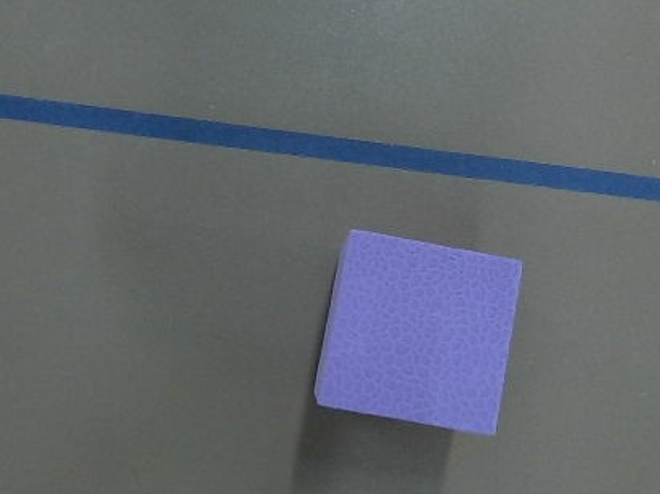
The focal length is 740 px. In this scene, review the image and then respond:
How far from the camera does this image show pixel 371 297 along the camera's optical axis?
0.249 meters

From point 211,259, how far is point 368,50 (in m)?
0.112

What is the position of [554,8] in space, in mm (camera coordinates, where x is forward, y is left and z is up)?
(326, -97, 103)

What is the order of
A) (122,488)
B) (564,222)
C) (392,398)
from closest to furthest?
(392,398) < (122,488) < (564,222)

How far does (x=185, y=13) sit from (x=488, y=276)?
0.564 feet

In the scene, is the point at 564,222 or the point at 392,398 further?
the point at 564,222

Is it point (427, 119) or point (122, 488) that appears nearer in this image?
point (122, 488)

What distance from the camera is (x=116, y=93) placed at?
313 mm

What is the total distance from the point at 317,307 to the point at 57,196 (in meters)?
0.117

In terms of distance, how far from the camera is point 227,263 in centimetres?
30.8

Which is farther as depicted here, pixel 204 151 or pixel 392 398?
pixel 204 151

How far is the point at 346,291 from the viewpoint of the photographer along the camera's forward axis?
0.249 meters

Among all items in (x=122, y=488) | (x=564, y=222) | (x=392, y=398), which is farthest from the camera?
(x=564, y=222)

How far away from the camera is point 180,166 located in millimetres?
311

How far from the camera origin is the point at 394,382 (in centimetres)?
24.6

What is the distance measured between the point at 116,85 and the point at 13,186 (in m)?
0.060

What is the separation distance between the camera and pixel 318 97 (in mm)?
317

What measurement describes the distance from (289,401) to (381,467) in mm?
47

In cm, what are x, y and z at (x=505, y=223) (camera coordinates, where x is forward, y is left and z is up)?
(31.6, -7.4, 1.0)

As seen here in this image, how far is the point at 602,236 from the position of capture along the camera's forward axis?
12.50 inches

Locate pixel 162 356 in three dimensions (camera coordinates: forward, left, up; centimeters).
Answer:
(30.3, 6.9, -4.5)

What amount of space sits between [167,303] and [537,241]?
15.8 centimetres

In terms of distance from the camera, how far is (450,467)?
0.999 feet
